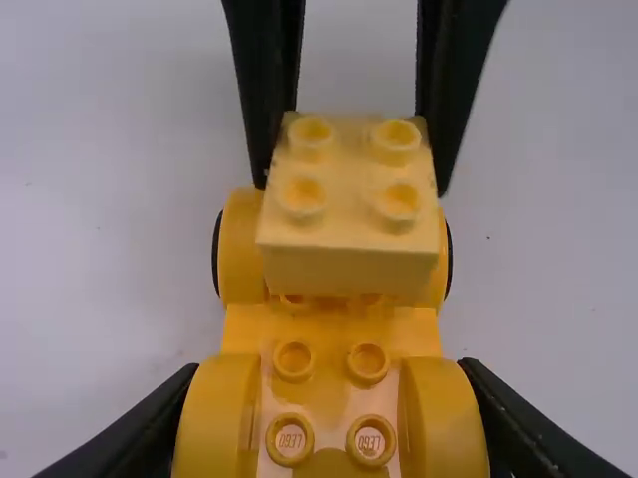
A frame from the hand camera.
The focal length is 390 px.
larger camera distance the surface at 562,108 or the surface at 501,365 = the surface at 562,108
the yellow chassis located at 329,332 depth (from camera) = 92 mm
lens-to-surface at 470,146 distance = 159 mm
